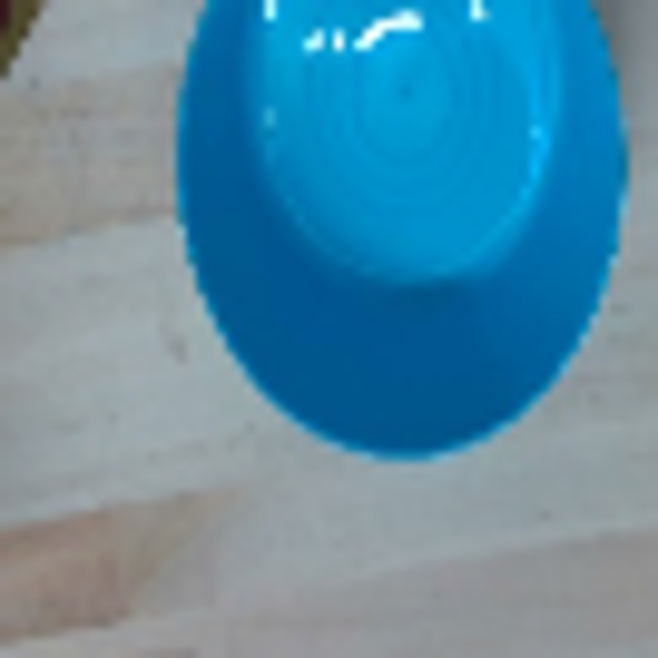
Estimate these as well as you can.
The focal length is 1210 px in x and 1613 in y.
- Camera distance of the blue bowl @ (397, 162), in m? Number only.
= 0.352
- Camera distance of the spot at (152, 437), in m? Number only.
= 0.392
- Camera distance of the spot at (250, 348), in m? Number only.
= 0.339
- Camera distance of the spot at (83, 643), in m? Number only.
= 0.421
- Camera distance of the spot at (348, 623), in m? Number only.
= 0.412
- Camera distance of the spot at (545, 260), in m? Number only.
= 0.341
